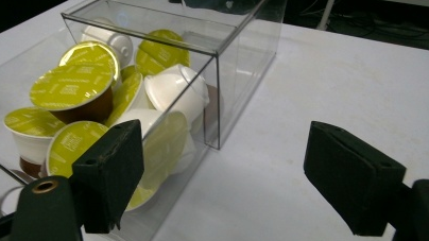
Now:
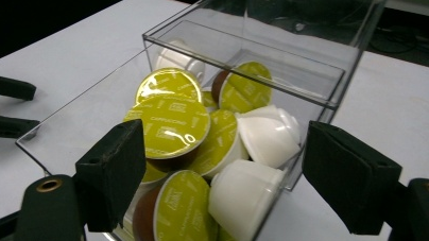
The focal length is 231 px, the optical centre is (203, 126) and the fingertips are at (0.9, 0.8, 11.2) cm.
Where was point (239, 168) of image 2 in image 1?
[136, 115]
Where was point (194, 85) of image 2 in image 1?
[111, 55]
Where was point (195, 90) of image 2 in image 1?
[112, 59]
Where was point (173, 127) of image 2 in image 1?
[77, 85]
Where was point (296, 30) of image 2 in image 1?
[228, 8]
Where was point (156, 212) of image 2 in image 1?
[49, 150]
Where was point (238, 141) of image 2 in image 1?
[144, 96]
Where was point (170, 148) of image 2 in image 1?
[70, 101]
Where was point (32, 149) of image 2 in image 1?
out of view
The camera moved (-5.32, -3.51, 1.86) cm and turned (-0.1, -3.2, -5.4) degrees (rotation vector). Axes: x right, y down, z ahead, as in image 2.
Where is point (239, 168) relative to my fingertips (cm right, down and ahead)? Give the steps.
In image 1: (136, 115)
Lens distortion: small
Without the rotation = (136, 115) rotated by (0.1, 3.2, 5.4) degrees = (151, 109)
Parallax in x = 151 − 239 = -88 px
Pixels from centre = 151 − 203 = -52 px
Depth = (focal length × move right − pixels from centre × move ahead) ÷ parallax = (231 × (-5.32) − (-52) × 1.86) ÷ (-88) = (-1228.92 − (-96.72)) ÷ (-88) = -1132.2 ÷ (-88) = 12.9 cm
Right of the camera = (x − centre x) × depth ÷ focal length = (239 − 203) × 12.9 ÷ 231 = 2.0 cm
Down from the camera = (y − centre y) × depth ÷ focal length = (168 − 126) × 12.9 ÷ 231 = 2.3 cm
From the fingertips = (right, down, depth) − fingertips = (2.0, 2.3, 12.9) − (0.9, 0.8, 11.2) = (1.1, 1.5, 1.7) cm
Between the fingers? no
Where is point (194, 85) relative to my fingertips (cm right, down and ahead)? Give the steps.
In image 1: (111, 55)
Lens distortion: small
Without the rotation = (111, 55) rotated by (0.1, 3.2, 5.4) degrees = (132, 48)
Parallax in x = 132 − 194 = -62 px
Pixels from centre = 132 − 203 = -71 px
Depth = (focal length × move right − pixels from centre × move ahead) ÷ parallax = (231 × (-5.32) − (-71) × 1.86) ÷ (-62) = (-1228.92 − (-132.06)) ÷ (-62) = -1096.86 ÷ (-62) = 17.7 cm
Right of the camera = (x − centre x) × depth ÷ focal length = (194 − 203) × 17.7 ÷ 231 = -0.7 cm
Down from the camera = (y − centre y) × depth ÷ focal length = (85 − 126) × 17.7 ÷ 231 = -3.1 cm
From the fingertips = (right, down, depth) − fingertips = (-0.7, -3.1, 17.7) − (0.9, 0.8, 11.2) = (-1.6, -3.9, 6.5) cm
Between the fingers? no
